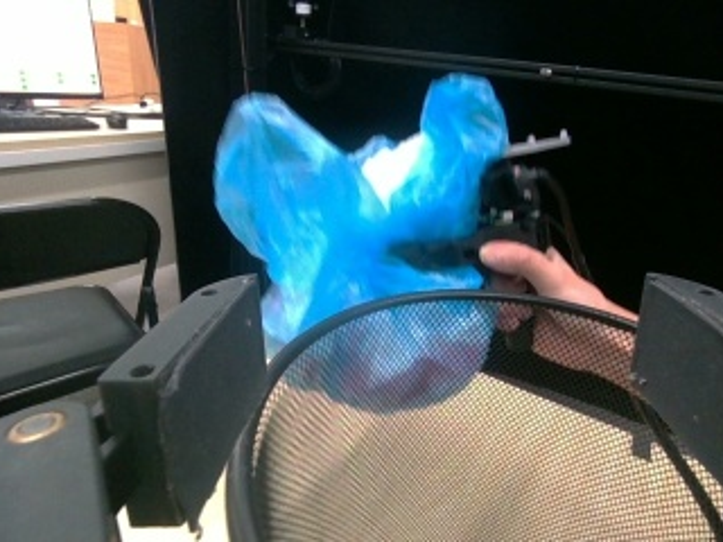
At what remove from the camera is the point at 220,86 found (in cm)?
151.5

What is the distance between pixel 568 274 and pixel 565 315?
2.39 inches

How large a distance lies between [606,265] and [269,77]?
1153 mm

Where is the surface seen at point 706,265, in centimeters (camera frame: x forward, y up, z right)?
(105.3, 1.3, 78.6)

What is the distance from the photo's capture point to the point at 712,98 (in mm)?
934

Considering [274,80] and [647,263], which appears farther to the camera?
[274,80]

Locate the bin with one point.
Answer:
(464,450)

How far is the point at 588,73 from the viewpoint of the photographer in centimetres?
107.1

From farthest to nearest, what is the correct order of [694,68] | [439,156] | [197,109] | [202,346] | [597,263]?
[197,109], [597,263], [694,68], [439,156], [202,346]

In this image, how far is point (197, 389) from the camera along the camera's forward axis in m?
0.07

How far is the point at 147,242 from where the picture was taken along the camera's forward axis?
103.0cm

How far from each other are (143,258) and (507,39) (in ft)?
3.26

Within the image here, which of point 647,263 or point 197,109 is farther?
point 197,109

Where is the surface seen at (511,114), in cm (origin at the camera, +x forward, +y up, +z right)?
(122.9, 40.3, 38.7)

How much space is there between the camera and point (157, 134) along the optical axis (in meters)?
1.70

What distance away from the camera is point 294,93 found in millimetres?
1629

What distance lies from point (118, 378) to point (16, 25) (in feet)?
6.30

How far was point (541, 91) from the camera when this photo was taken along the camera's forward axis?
3.836 feet

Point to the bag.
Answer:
[362,226]
